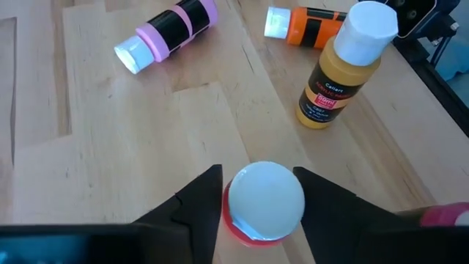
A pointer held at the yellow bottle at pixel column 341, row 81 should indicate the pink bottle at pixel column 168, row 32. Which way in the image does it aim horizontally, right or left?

Left.

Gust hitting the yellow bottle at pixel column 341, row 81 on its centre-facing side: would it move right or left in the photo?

Right.

